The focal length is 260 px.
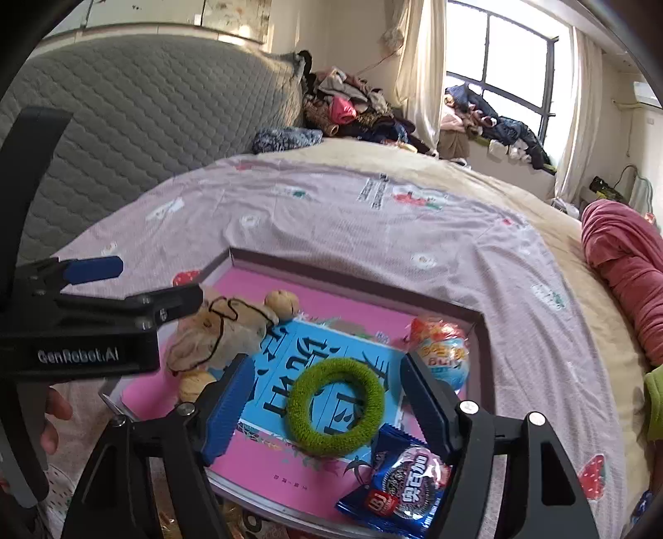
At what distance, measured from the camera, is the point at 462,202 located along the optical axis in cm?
57.4

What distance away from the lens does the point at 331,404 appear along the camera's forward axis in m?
0.188

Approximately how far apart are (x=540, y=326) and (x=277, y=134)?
3.767 feet

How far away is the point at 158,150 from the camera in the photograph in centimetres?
54.9

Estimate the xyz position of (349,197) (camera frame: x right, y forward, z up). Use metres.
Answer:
(0.040, 0.488, 0.185)

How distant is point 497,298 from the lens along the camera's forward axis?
0.933 feet

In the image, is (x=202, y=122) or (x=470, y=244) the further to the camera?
(x=202, y=122)

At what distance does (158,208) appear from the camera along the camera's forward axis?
0.423 metres

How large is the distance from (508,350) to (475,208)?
18.04 inches

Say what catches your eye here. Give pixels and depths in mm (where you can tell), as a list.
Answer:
- green fuzzy ring (336, 404)
- blue snack packet (398, 494): 114 mm
- foil-wrapped toy egg (441, 353): 172 mm

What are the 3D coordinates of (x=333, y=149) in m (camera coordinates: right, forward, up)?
(0.019, 1.012, 0.622)

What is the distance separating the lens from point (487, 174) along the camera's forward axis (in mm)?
1982

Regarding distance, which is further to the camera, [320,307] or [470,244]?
[470,244]

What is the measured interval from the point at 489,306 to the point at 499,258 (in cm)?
14.4

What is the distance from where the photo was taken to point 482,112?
178.0 centimetres

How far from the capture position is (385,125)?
4.582 feet

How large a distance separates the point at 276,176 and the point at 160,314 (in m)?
0.552

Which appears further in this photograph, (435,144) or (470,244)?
(435,144)
